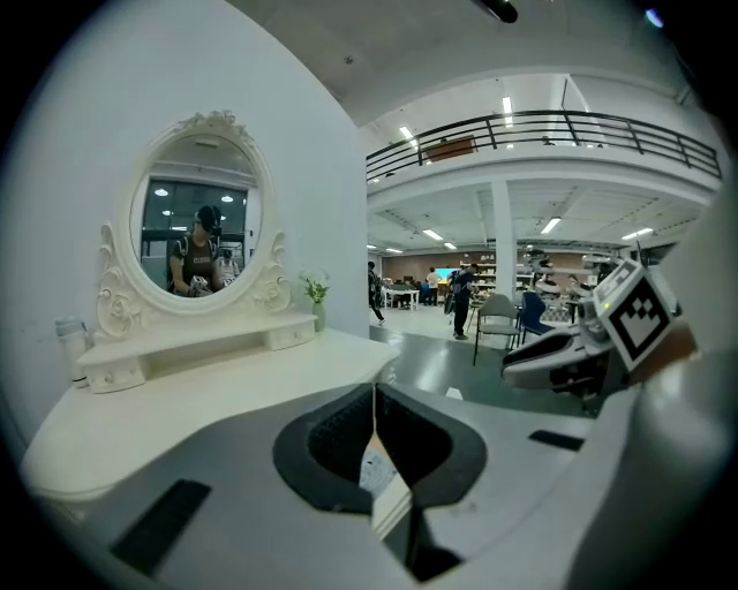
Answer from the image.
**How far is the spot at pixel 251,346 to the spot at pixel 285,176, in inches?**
Somewhere around 27 inches.

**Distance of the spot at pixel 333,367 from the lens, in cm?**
Maybe 43 centimeters.

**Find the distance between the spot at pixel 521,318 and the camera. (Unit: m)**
The camera is 1.71 meters from the spot at pixel 521,318.

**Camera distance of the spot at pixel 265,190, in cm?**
Looks like 54 centimeters.

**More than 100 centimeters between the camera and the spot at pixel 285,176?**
No

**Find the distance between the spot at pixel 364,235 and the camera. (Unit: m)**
1.10 meters, roughly.

